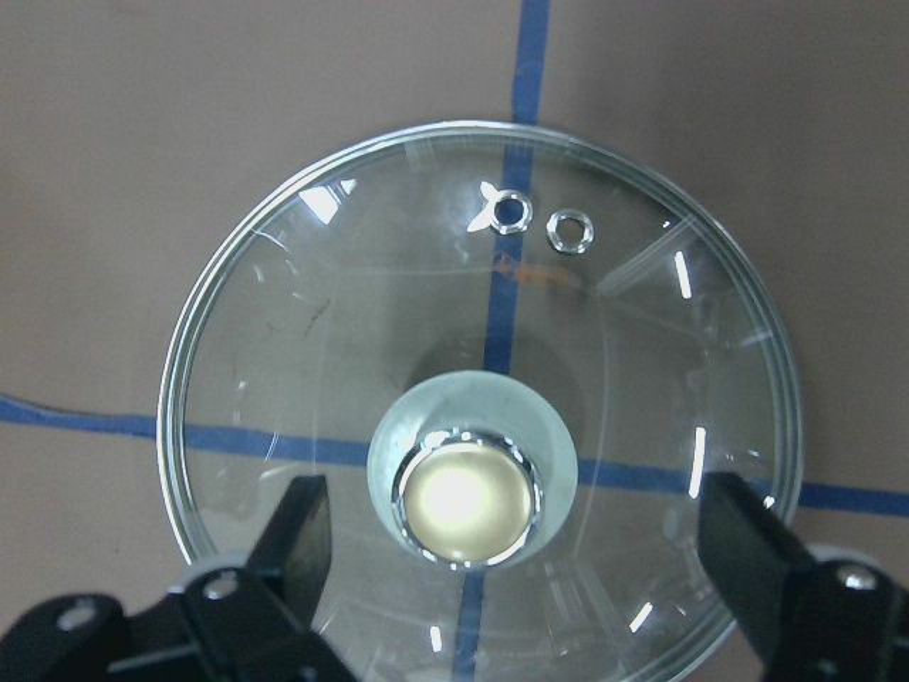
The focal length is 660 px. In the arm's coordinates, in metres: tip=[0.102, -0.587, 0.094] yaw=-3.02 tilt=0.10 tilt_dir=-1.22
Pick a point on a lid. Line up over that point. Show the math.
Lid: at (485, 326)
Going straight down, the gripper lands at: (511, 461)
Gap right in the image ≈ -0.009 m
Gap up in the image ≈ 0.033 m
Image right, in the arm's axes = (cos(yaw), sin(yaw)) = (cos(-3.02), sin(-3.02)) = (-0.993, -0.121)
Image up, in the arm's axes = (-sin(yaw), cos(yaw)) = (0.121, -0.993)
Move = gap right · image right + gap up · image up = -0.009 · (-0.993, -0.121) + 0.033 · (0.121, -0.993) = (0.013, -0.032) m
Goal = tip + move = (0.102, -0.587) + (0.013, -0.032) = (0.115, -0.619) m
Distance to move = √(0.013² + (-0.032)²) = 0.035 m
Lined up before the move (within 0.02 m)? 0.035 ≥ 0.02, so no
